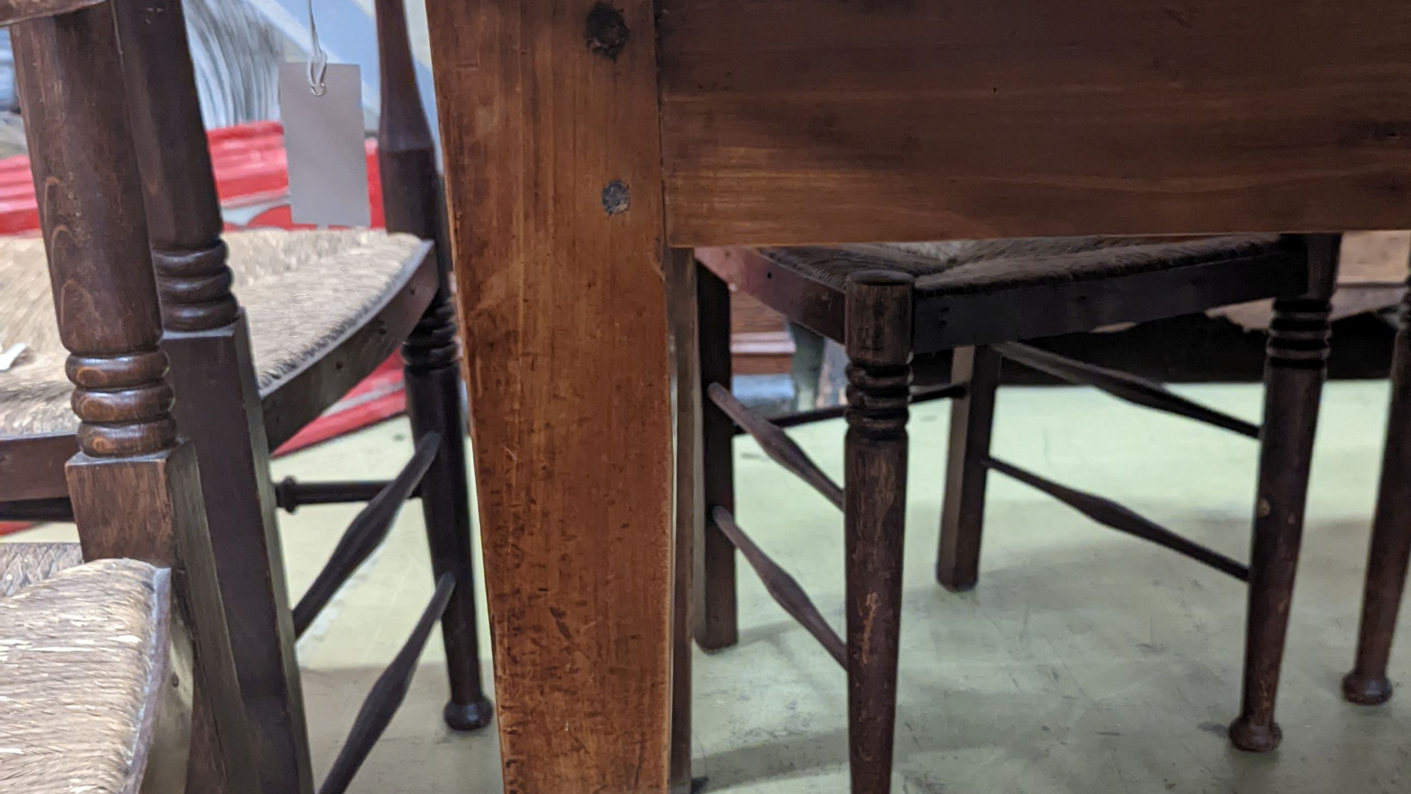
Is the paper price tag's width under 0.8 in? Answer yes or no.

No.

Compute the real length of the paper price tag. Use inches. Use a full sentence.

The longest measurement of the paper price tag is around 3.0 in.

